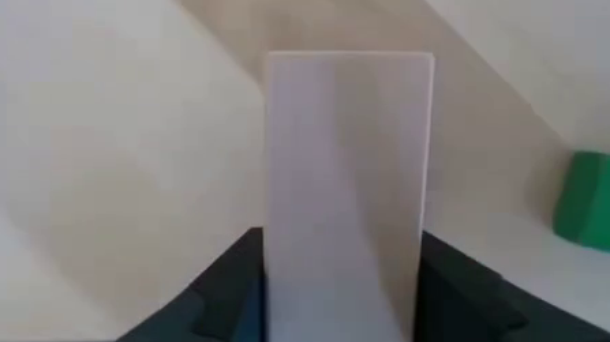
How far is pixel x=153, y=151 from me, looking through this camera? Report lengths in m.
Answer:
0.140m
closest to cam between pixel x=565, y=51 and pixel x=310, y=205?
Answer:
Pixel x=310, y=205
What's the additional depth of pixel x=298, y=12 compared with pixel x=318, y=181? Report lengths in m.
Answer:
0.050m
Verify: pixel x=94, y=314 has smaller depth from the camera than pixel x=483, y=12. Write 1 for yes and 0 for no.
Answer:
0
Not the pixel distance, the real one: how far is pixel x=153, y=151 from pixel x=483, y=12? Report lengths in m.
Answer:
0.106m
Between pixel x=565, y=51 and pixel x=310, y=205, what's the distance? Report lengths in m.
Answer:
0.089m
